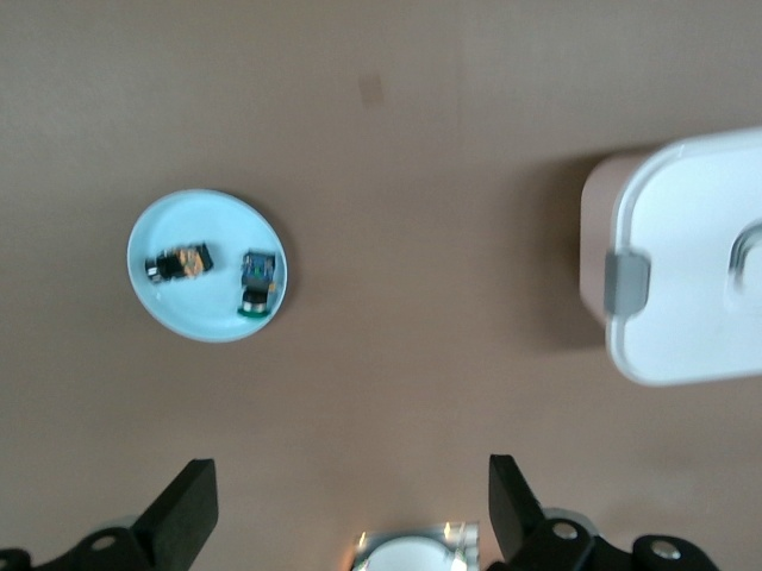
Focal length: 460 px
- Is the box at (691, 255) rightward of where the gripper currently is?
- Yes.
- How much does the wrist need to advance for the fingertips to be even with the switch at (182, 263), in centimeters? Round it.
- 37 cm.
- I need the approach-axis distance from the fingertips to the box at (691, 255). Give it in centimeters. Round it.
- 25 cm.
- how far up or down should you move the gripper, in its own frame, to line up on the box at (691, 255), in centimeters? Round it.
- Up 7 cm.
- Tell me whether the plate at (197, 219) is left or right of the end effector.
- Left.
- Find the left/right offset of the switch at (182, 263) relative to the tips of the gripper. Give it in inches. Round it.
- Left 9 in.
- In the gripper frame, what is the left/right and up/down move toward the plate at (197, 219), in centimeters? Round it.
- Left 21 cm, up 11 cm.
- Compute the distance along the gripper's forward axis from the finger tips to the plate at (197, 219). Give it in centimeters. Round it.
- 38 cm.
